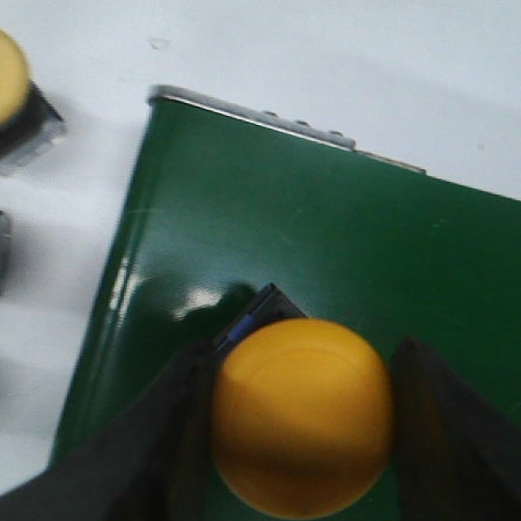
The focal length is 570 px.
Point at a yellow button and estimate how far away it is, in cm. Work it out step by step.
Location: (303, 393)
Opposite edges: (302, 318), (302, 519)
Size in the image = 519 − 318 = 201 px
Physical size ≈ 3.9 cm
Distance from the camera = focal length × physical size ÷ size in the image = 570 × 3.9 ÷ 201 = 11.1 cm
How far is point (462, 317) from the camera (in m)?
0.230
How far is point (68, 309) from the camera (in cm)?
25.8
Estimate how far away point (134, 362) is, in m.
0.198
